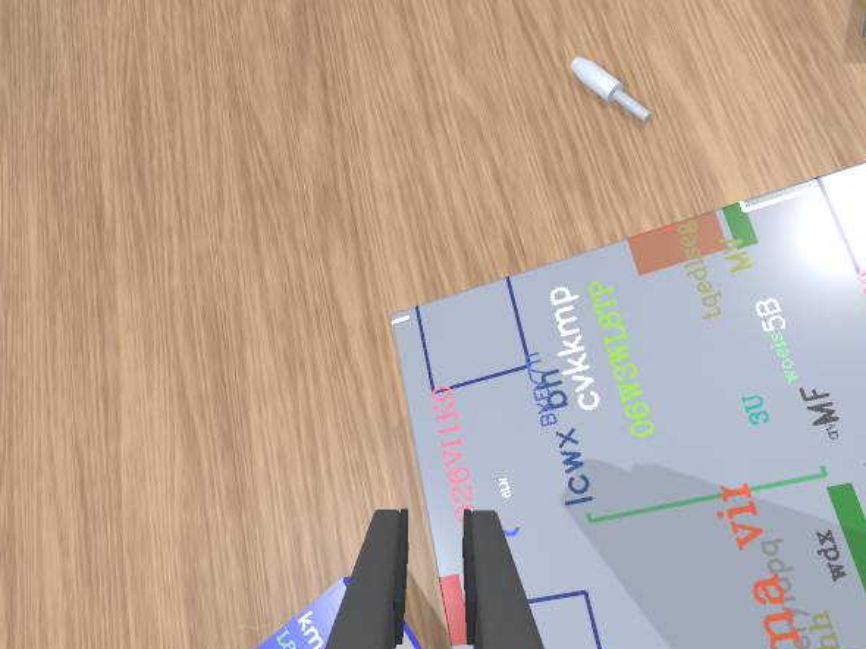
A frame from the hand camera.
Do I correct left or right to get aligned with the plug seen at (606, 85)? Right
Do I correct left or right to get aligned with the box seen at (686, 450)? Right
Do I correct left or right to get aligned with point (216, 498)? Left
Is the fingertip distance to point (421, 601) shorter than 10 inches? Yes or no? Yes
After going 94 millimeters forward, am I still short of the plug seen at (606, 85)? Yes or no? Yes
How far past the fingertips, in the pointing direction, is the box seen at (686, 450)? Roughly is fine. 4 centimeters
